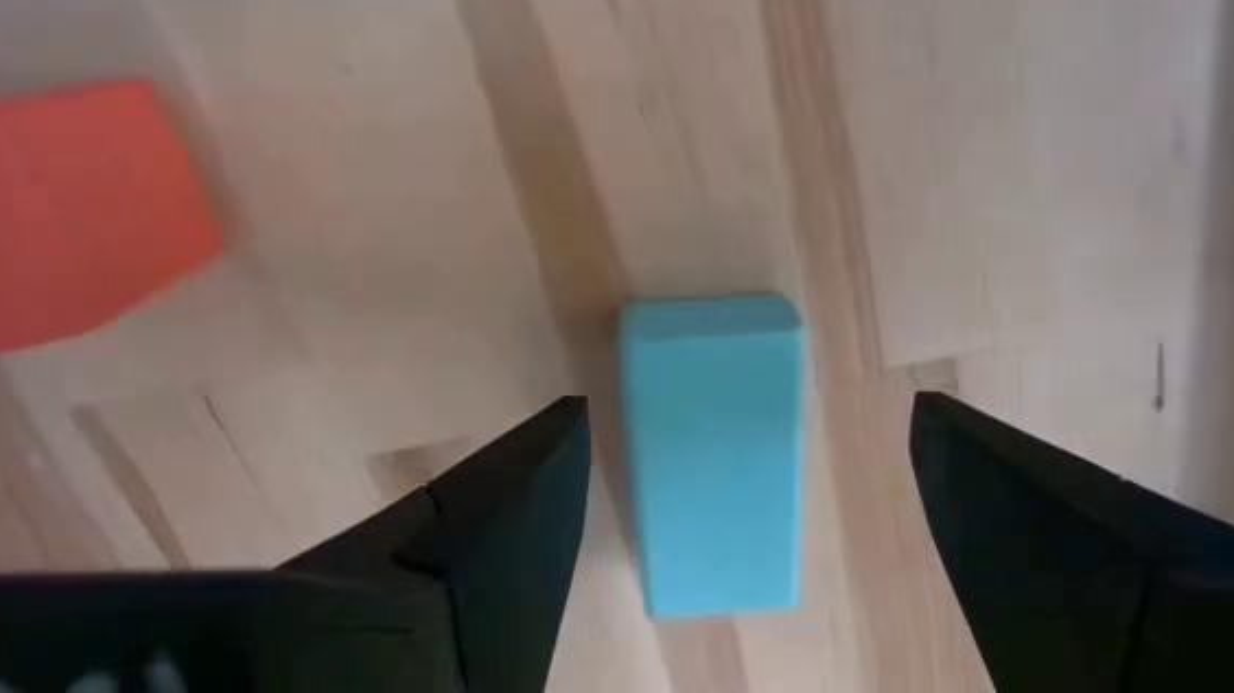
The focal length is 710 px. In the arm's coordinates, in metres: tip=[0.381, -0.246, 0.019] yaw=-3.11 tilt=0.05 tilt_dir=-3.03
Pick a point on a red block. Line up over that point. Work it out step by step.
Red block: pixel (75, 213)
Where the gripper would land: (754, 394)
Offset right in the picture ≈ -0.088 m
Offset up in the picture ≈ 0.035 m
Picture right, in the arm's axes = (cos(yaw), sin(yaw)) = (cos(-3.11), sin(-3.11)) = (-1.000, -0.032)
Picture up, in the arm's axes = (-sin(yaw), cos(yaw)) = (0.032, -1.000)
Move = offset right · picture right + offset up · picture up = -0.088 · (-1.000, -0.032) + 0.035 · (0.032, -1.000) = (0.089, -0.032) m
New position = tip + move = (0.381, -0.246) + (0.089, -0.032) = (0.470, -0.278) m
Length of the move = √(0.089² + (-0.032)²) = 0.095 m
Lined up already (within 0.02 m)? 0.095 ≥ 0.02, so no
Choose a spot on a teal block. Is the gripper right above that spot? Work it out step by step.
Teal block: pixel (712, 451)
Where the gripper would land: (754, 394)
Offset right in the picture ≈ -0.006 m
Offset up in the picture ≈ -0.011 m
Picture right, in the arm's axes = (cos(yaw), sin(yaw)) = (cos(-3.11), sin(-3.11)) = (-1.000, -0.032)
Picture up, in the arm's axes = (-sin(yaw), cos(yaw)) = (0.032, -1.000)
Move = offset right · picture right + offset up · picture up = -0.006 · (-1.000, -0.032) + (-0.011) · (0.032, -1.000) = (0.006, 0.011) m
New position = tip + move = (0.381, -0.246) + (0.006, 0.011) = (0.387, -0.235) m
Length of the move = √(0.006² + 0.011²) = 0.013 m
Lined up (within 0.02 m)? 0.013 < 0.02, so yes
